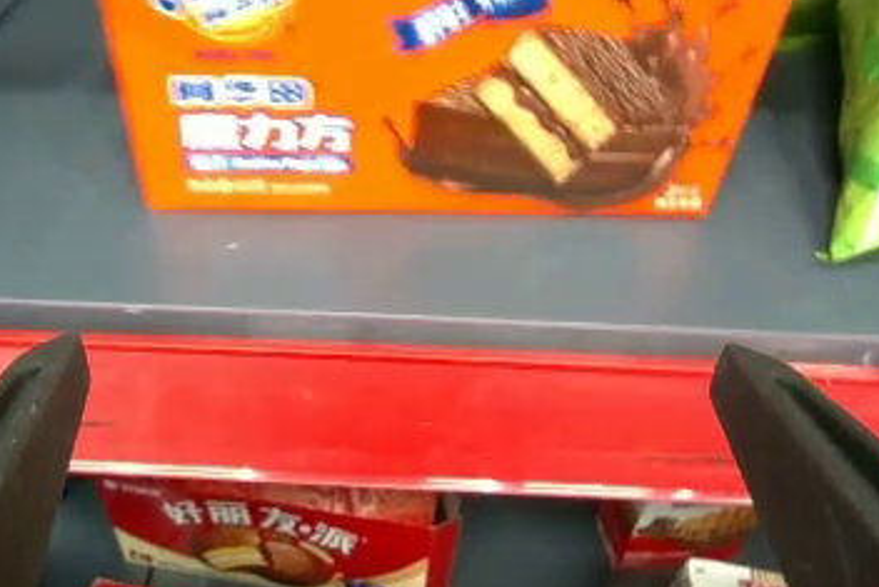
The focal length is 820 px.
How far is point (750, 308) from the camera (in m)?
0.231
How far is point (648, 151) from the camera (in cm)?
24.1
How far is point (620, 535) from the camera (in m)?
0.638
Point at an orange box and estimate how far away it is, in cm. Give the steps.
Position in the image: (488, 76)
Edge pixels: (118, 78), (760, 78)
Size in the image = 760 − 118 = 642 px
Actual size ≈ 17.8 cm
Depth = focal length × actual size ÷ size in the image = 820 × 17.8 ÷ 642 = 22.7 cm
